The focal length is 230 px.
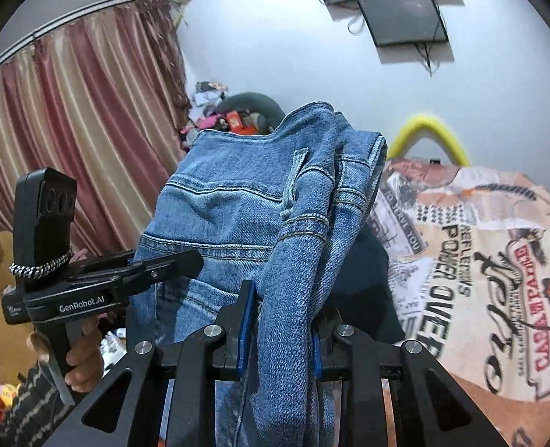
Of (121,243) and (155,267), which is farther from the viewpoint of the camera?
(121,243)

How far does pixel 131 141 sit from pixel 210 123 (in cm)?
59.5

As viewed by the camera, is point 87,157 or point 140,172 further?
point 140,172

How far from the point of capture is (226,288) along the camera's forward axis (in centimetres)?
14.5

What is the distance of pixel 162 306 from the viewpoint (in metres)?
0.167

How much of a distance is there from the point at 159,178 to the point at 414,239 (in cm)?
159.3

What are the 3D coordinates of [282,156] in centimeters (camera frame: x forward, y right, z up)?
(16.6, 0.5, 5.0)

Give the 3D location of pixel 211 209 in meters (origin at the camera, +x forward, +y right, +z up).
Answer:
(0.173, -0.050, 0.011)

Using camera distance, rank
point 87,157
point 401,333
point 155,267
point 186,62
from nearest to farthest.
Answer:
point 155,267 < point 401,333 < point 87,157 < point 186,62

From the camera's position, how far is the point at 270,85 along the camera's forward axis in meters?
1.370

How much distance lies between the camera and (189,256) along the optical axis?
0.158 m

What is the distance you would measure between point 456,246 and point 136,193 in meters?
1.683

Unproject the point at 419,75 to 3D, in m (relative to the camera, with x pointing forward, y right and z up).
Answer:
(0.808, 0.744, 0.777)

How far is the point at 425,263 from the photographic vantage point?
13.19 inches

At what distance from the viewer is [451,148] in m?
0.925

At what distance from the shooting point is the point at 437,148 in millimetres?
979

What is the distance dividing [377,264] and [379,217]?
0.175 m

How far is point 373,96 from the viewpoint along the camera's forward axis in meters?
1.051

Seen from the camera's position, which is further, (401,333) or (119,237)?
(119,237)

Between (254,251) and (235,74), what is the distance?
1764 millimetres

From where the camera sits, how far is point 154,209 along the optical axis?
145.7 centimetres

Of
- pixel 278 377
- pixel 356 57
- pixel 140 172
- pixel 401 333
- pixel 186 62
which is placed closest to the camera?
pixel 278 377

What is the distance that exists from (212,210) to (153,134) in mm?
1691
